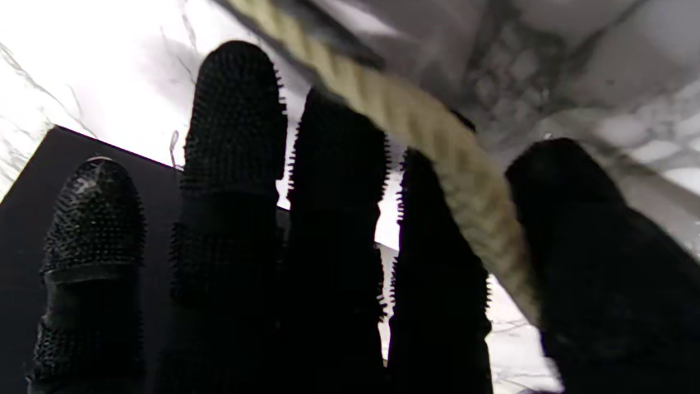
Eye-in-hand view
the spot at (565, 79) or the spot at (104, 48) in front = spot at (565, 79)
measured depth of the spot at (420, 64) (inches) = 4.1
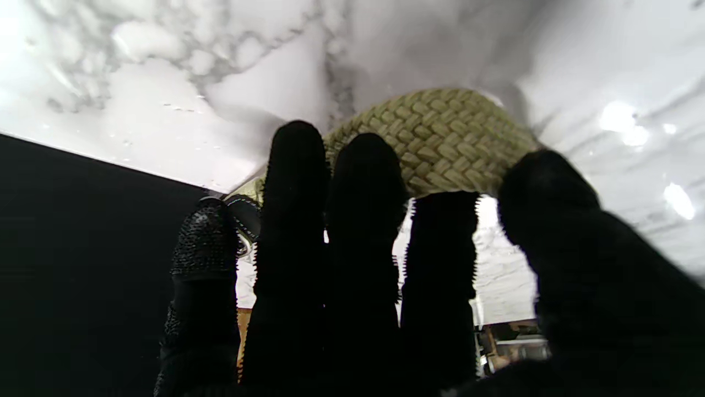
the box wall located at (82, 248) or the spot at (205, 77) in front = spot at (205, 77)
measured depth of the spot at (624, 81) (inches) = 4.7
